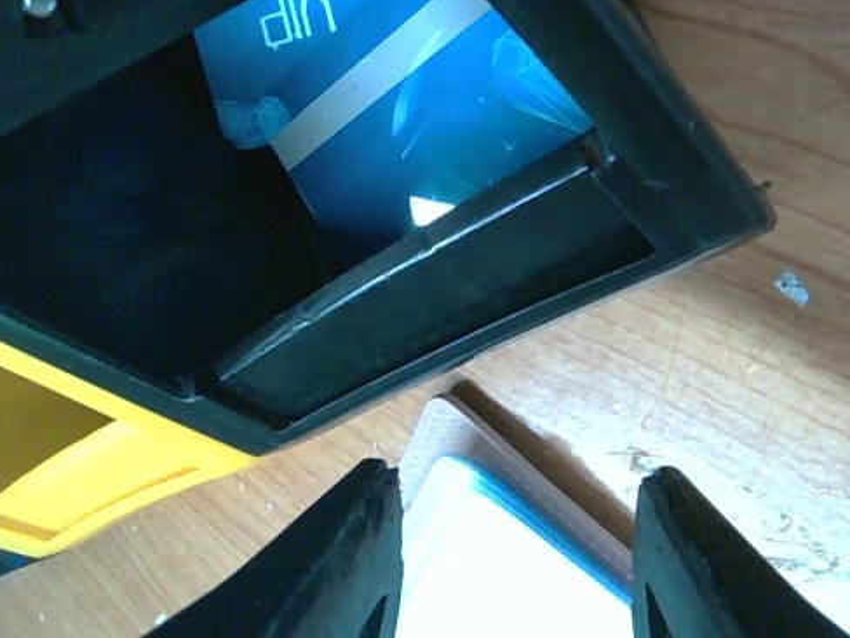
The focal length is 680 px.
left shift needed to align gripper with the blue credit card seen at x=398, y=96? Yes or no? Answer: Yes
Gripper frame: the blue credit card seen at x=398, y=96's up/down offset from the tool axis in cm? Reply in plain English. Answer: Jog 3.7 centimetres up.
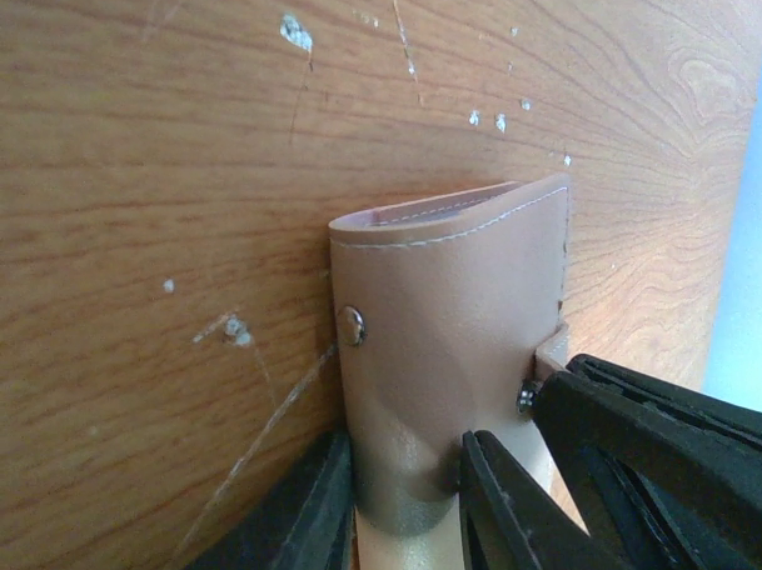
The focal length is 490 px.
Gripper frame: the leather cover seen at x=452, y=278's up/down offset from the tool axis in cm? Reply in plain English. Answer: Jog 3.8 centimetres up.
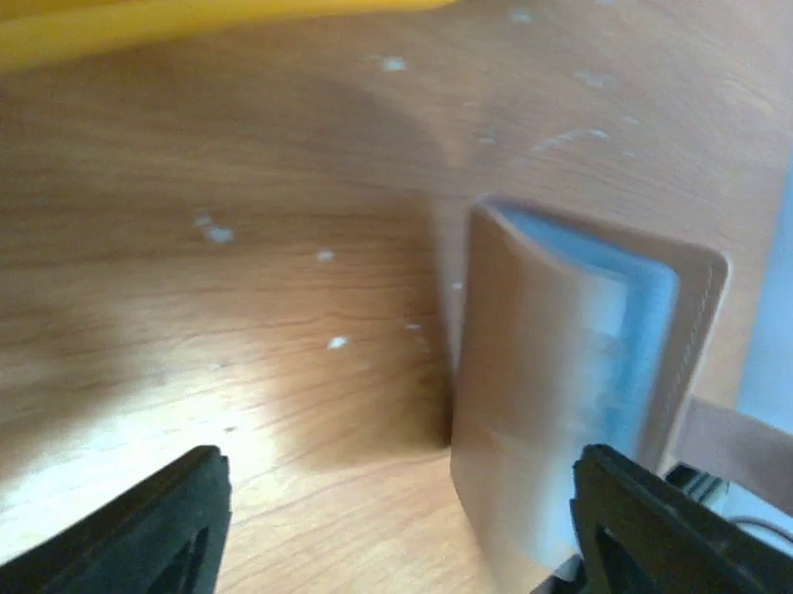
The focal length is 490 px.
Gripper frame: the card holder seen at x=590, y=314's up/down offset from the tool axis in cm? Reply in plain English. Answer: Jog 2.3 centimetres up.
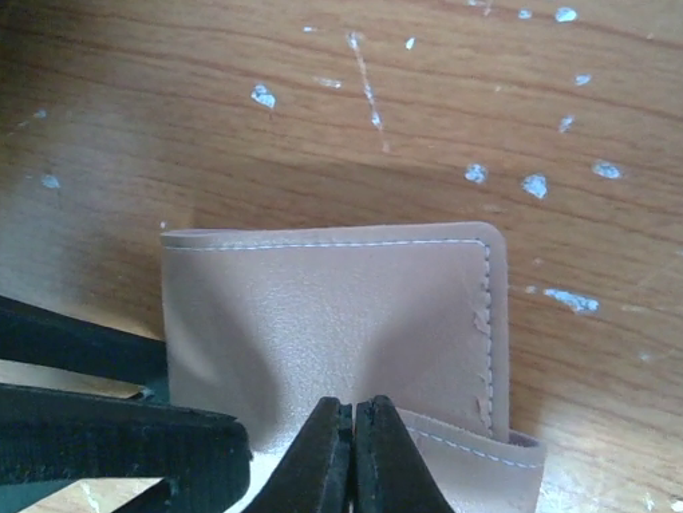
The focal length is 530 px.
Gripper frame: the leather cover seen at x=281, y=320's up/down offset from the tool axis in cm? Reply in plain English. Answer: Jog 1.1 centimetres up.
